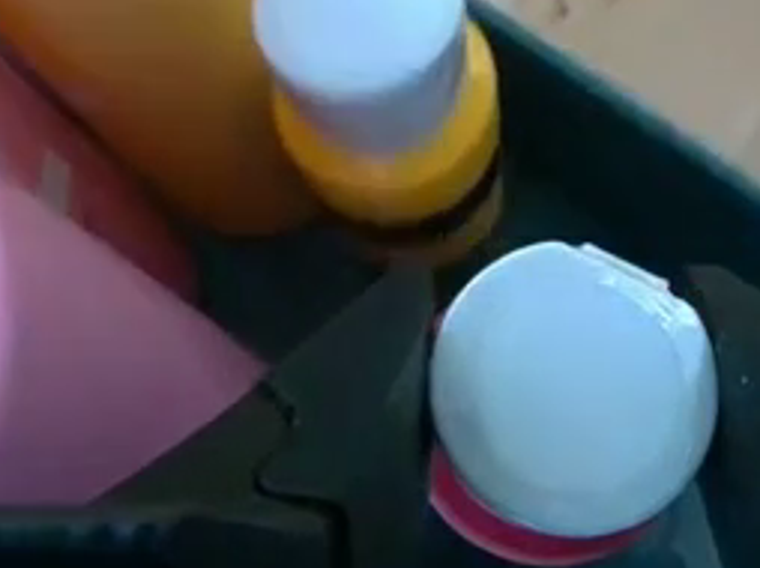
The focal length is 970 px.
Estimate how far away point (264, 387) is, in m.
0.075
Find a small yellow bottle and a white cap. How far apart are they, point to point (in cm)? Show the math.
Small yellow bottle: pixel (378, 49), depth ≈ 11.7 cm
White cap: pixel (570, 375), depth ≈ 8.6 cm
Gap across the image ≈ 3.8 cm
Depth gap = 11.7 - 8.6 = 3.1 cm
Distance = √(gap across the image² + depth gap²) = √(3.8² + 3.1²) = 4.9 cm
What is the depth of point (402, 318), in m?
0.090
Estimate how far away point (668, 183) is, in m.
0.173
